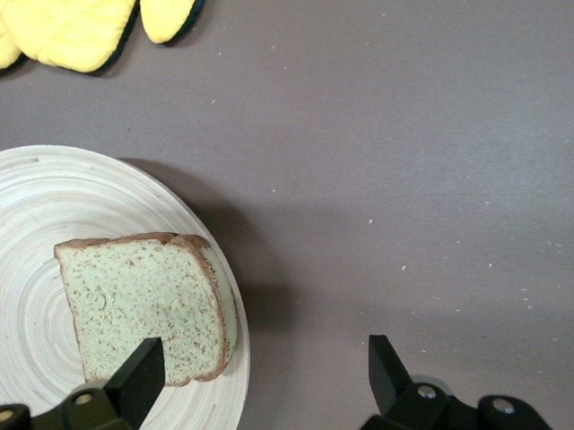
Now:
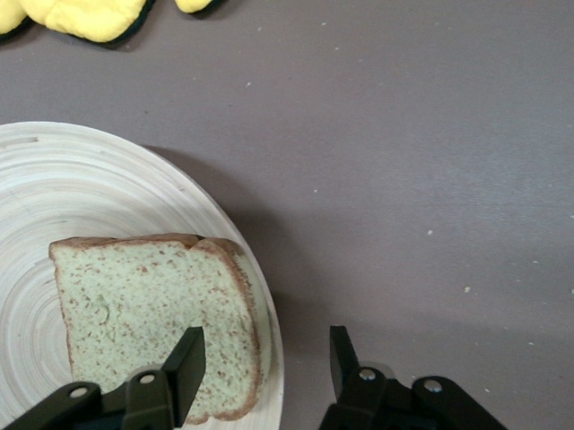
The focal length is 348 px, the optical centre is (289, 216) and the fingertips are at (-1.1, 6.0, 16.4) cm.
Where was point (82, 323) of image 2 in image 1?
[85, 310]
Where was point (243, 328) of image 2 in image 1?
[210, 306]
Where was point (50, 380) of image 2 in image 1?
[63, 359]
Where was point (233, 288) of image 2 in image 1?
[200, 274]
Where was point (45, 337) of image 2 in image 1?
[56, 323]
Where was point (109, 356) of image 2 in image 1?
[108, 336]
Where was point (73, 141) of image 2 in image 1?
[67, 160]
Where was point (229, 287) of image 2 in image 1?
[197, 273]
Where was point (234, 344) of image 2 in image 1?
[205, 319]
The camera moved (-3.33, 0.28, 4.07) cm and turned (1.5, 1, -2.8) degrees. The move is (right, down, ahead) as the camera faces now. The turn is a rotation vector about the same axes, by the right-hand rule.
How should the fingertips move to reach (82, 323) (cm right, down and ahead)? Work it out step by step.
Match in image 1: (85, 310)
Lens distortion: small
With the camera's turn undone = (85, 310) rotated by (-1.5, -1, 2.8) degrees = (71, 310)
Shift in y = 310 - 323 = -13 px
Pixels from centre = 310 - 216 = 94 px
Depth = (focal length * move down - pixels from centre * move ahead) / shift = (348 * 0.28 - 94 * 4.07) / (-13) = (97.44 - 382.58) / (-13) = -285.14 / (-13) = 21.9 cm
Right of the camera ≈ -13.1 cm
Down from the camera ≈ 6.9 cm
From the fingertips = (right, down, depth) - fingertips = (-13.1, 6.9, 21.9) - (-1.1, 6.0, 16.4) = (-12.0, 0.9, 5.5) cm
Between the fingers? no
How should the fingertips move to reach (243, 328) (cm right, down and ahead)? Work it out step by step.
Match in image 1: (210, 306)
Lens distortion: small
With the camera's turn undone = (210, 306) rotated by (-1.5, -1, 2.8) degrees = (198, 312)
Shift in x = 198 - 243 = -45 px
Pixels from centre = 198 - 289 = -91 px
Depth = (focal length * move right - pixels from centre * move ahead) / shift = (348 * (-3.33) - (-91) * 4.07) / (-45) = (-1158.84 - (-370.37)) / (-45) = -788.47 / (-45) = 17.5 cm
Right of the camera = (x - centre x) * depth / focal length = (243 - 289) * 17.5 / 348 = -2.3 cm
Down from the camera = (y - centre y) * depth / focal length = (328 - 216) * 17.5 / 348 = 5.6 cm
From the fingertips = (right, down, depth) - fingertips = (-2.3, 5.6, 17.5) - (-1.1, 6.0, 16.4) = (-1.2, -0.4, 1.1) cm
Between the fingers? maybe
